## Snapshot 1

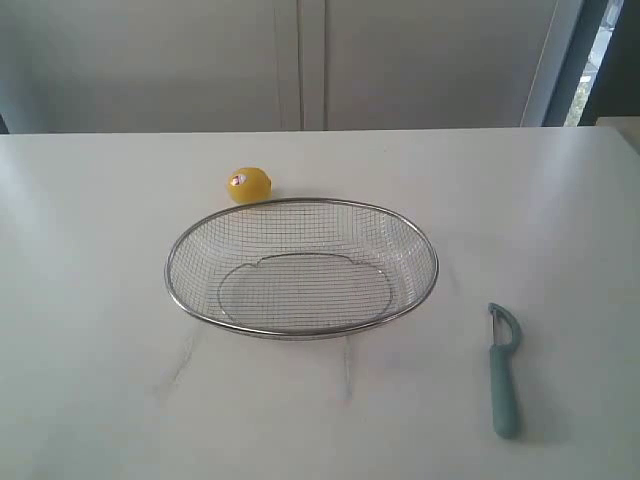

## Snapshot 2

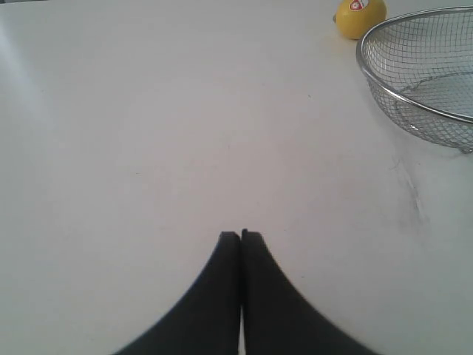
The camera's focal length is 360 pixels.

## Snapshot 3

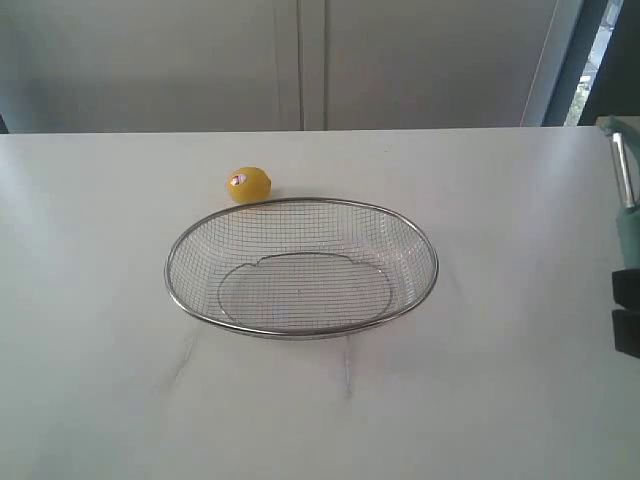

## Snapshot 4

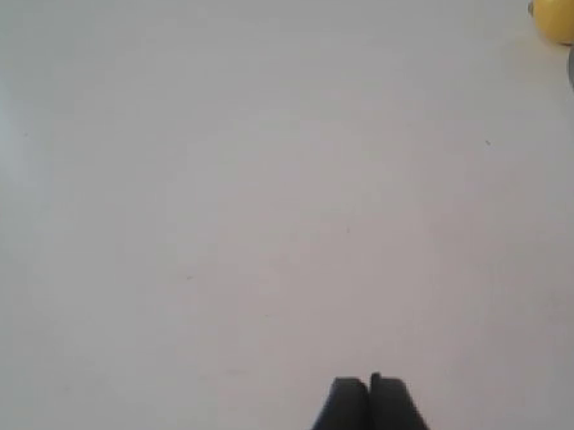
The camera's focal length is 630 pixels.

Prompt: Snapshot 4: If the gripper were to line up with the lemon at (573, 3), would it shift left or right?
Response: Right.

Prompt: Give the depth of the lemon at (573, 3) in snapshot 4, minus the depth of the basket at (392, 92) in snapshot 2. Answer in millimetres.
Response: 153 millimeters.

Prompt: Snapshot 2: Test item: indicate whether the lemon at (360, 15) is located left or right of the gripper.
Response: Right.

